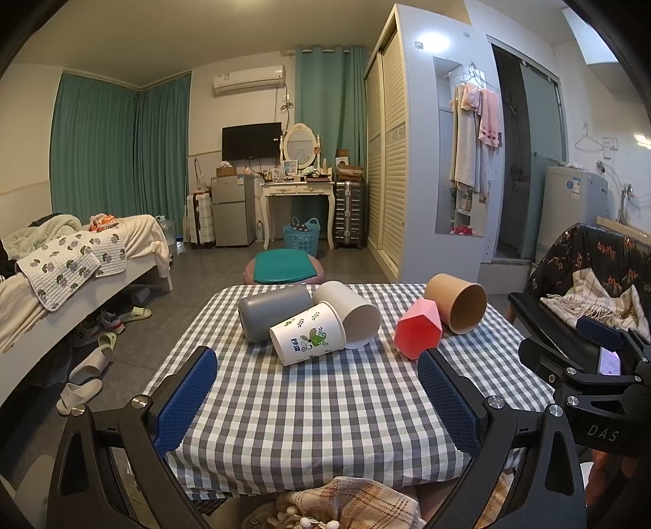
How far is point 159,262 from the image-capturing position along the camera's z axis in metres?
1.490

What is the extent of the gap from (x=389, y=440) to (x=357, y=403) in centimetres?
6.3

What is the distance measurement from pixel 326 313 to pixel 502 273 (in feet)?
6.023

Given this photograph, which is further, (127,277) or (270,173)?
(270,173)

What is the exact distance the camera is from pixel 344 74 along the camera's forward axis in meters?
2.241

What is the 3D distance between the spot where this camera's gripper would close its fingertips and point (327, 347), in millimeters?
186

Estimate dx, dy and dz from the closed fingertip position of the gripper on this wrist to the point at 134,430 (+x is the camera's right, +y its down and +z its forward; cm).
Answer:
(-5.4, 1.0, -8.2)

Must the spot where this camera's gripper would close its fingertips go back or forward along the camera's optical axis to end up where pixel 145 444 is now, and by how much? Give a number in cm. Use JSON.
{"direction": "back", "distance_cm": 8.6}

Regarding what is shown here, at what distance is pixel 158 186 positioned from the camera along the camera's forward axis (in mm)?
2908

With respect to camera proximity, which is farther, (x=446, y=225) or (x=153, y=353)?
(x=446, y=225)

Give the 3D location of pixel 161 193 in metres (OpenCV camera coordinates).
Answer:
(-2.229, -1.223, 2.945)

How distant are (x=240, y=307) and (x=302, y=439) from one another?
0.202 m

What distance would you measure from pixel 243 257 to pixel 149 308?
1161mm

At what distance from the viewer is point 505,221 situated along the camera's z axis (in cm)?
223.1

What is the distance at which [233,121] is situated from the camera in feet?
8.317

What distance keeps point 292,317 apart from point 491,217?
165.9 cm

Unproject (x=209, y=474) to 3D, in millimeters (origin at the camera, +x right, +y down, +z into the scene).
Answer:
(-105, 191, 172)

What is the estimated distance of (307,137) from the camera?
2.540 m

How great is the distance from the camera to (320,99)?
7.859 ft

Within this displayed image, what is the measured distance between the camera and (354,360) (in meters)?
0.321

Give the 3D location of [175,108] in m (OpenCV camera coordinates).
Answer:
(-1.955, -2.359, 2.470)

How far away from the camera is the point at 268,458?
18.5 cm

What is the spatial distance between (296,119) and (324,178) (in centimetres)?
89.5

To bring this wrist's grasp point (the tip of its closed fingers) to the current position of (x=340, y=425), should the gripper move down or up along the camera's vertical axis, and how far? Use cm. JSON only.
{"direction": "down", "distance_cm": 11.4}

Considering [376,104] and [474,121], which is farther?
[376,104]

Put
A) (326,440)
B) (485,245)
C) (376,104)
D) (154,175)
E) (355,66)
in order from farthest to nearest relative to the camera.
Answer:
1. (154,175)
2. (355,66)
3. (376,104)
4. (485,245)
5. (326,440)

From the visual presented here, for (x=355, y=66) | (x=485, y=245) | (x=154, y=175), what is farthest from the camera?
(x=154, y=175)
